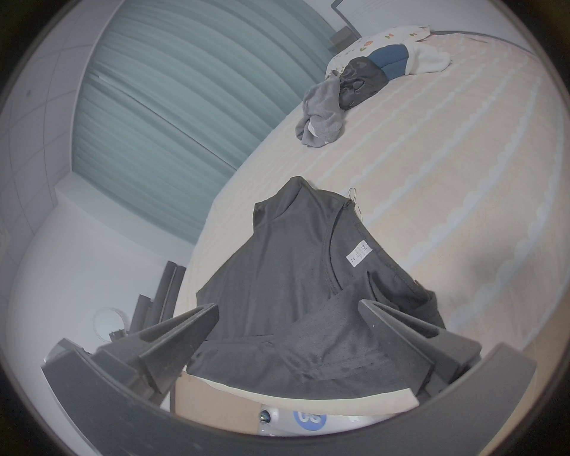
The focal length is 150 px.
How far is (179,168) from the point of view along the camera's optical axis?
1466mm

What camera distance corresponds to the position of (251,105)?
1.148 metres

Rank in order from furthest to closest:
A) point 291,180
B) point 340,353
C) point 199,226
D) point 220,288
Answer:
point 199,226, point 220,288, point 291,180, point 340,353

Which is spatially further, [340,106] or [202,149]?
[202,149]

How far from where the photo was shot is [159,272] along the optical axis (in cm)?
184.4

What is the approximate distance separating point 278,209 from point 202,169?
158.8 cm

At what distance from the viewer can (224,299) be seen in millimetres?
369

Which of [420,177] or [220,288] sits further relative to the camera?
[220,288]

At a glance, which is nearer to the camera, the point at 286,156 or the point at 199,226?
the point at 286,156

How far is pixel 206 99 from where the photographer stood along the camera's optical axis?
3.418ft

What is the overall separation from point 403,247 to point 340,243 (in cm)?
8.3

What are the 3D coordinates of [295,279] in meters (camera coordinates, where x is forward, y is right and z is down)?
(0.233, 0.017, 0.080)

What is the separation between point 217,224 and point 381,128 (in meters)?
0.876

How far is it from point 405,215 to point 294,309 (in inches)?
7.58

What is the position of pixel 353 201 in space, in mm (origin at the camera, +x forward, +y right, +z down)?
(223, 106, -41)

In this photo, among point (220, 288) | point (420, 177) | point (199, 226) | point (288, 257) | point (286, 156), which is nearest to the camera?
point (420, 177)

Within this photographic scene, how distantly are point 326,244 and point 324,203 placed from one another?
0.244 feet

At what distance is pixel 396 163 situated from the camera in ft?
0.630

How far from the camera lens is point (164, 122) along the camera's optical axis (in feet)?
3.582

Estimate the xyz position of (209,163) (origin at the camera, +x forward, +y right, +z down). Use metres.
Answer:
(1.486, -0.818, -0.699)

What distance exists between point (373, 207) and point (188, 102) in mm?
1724

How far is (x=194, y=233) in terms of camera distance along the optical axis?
7.259ft

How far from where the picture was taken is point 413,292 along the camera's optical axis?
11.2cm
